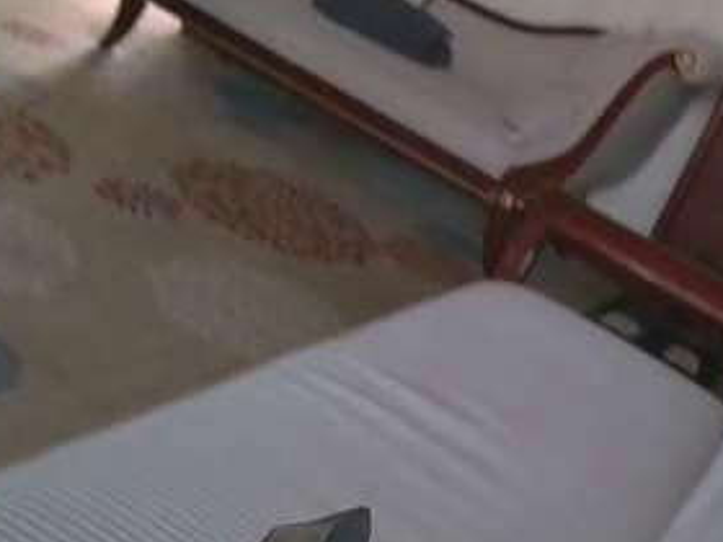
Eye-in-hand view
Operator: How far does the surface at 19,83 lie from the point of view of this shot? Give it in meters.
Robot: 2.899
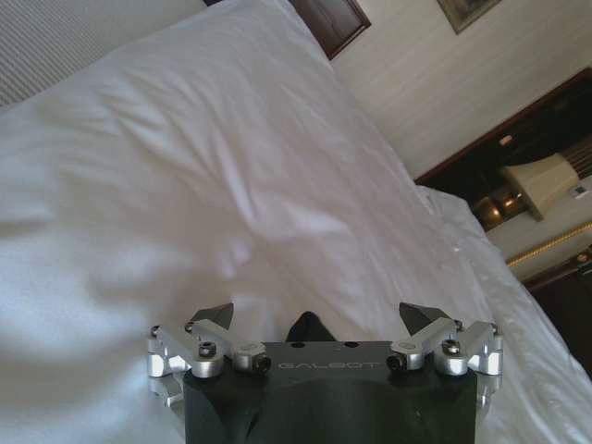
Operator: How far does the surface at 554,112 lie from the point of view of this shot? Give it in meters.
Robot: 3.158
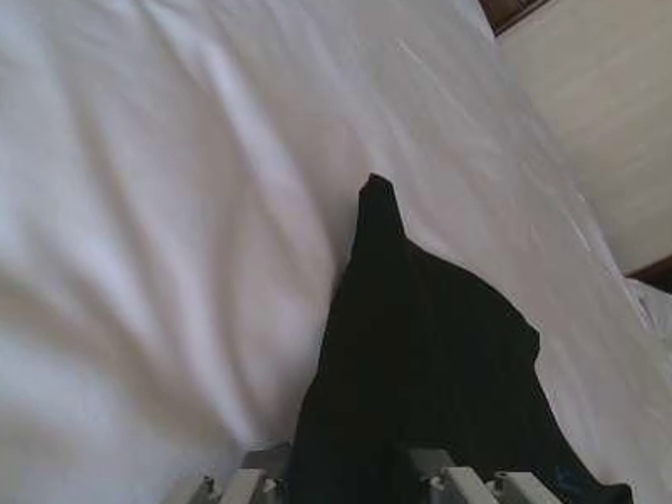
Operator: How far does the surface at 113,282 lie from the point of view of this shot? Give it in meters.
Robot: 0.187
